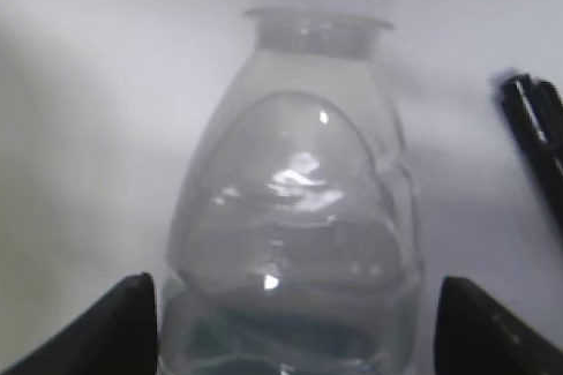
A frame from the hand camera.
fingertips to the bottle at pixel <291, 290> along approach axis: 3.5 cm
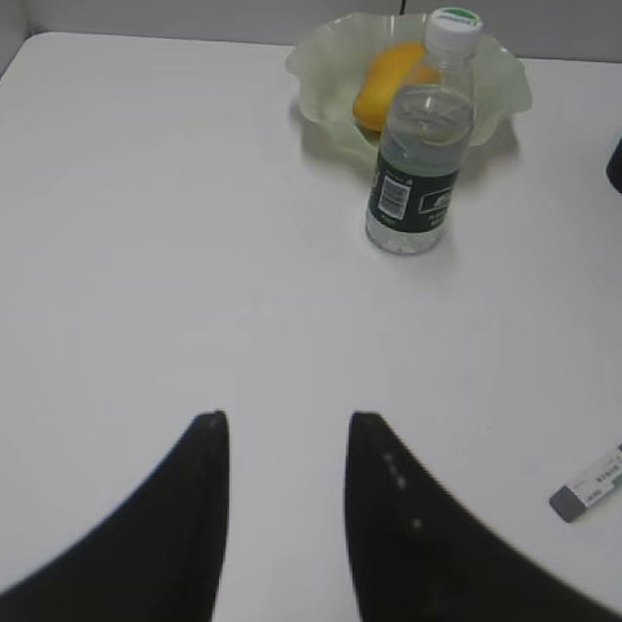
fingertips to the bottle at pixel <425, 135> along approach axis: 32.0 cm
